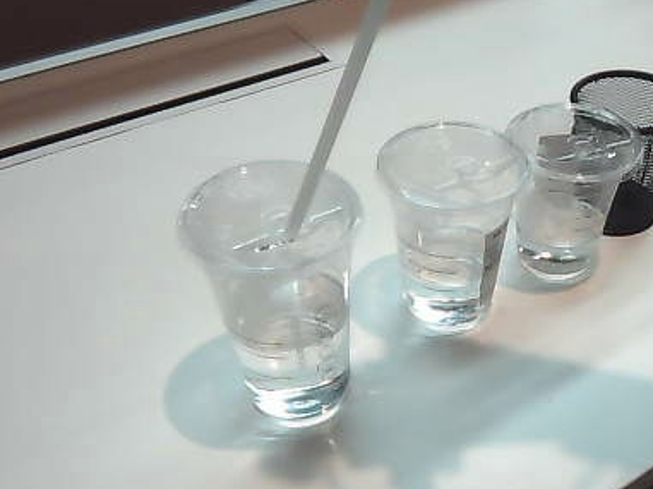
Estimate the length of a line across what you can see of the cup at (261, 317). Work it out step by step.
Actual size ≈ 15.3 cm
Edge pixels: (255, 404), (274, 162)
Size in the image = √((274 − 255)² + (404 − 162)²) = 243 px
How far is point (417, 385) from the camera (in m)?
0.526
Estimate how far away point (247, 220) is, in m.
0.408
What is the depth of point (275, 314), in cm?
41.7
